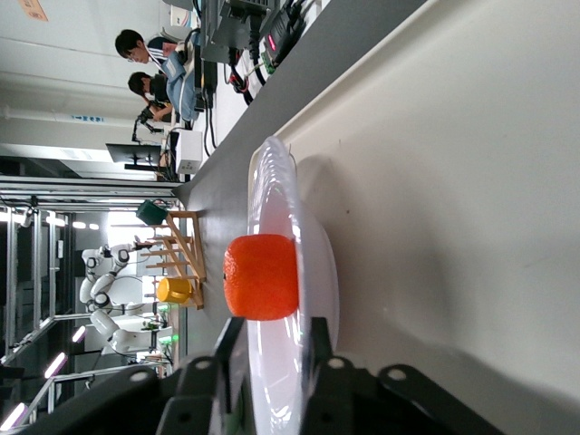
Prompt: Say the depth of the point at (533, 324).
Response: ~4.5 in

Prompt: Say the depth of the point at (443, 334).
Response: ~5.8 in

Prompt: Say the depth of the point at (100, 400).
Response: ~4.0 in

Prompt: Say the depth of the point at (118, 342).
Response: ~97.0 in

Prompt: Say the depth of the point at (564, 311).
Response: ~4.1 in

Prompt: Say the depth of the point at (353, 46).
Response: ~8.9 in

